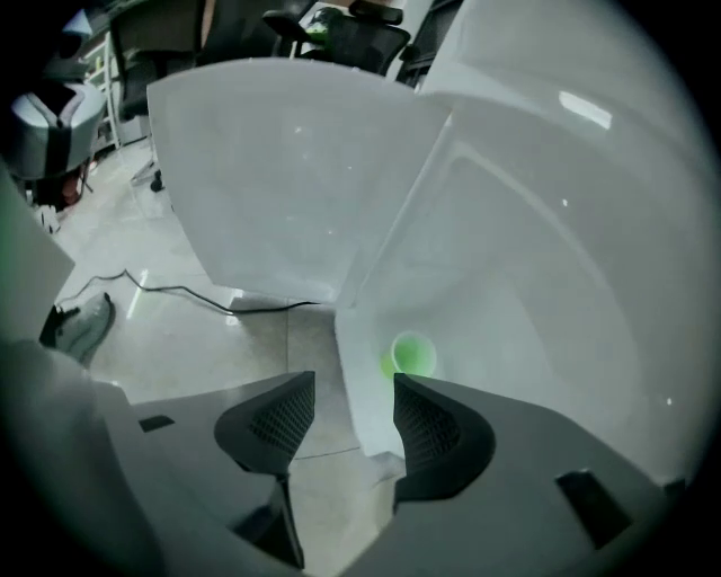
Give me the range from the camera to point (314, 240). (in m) Approximately 0.242 m.
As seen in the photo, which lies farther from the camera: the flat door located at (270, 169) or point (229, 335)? That's point (229, 335).
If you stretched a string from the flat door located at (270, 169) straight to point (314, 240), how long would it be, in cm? About 11.2 cm apart.
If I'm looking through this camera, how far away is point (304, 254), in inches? I'd say 10.2 in.
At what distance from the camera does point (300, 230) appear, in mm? Roughly 226 mm from the viewpoint.
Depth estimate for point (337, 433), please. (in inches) Depth: 10.4 in.
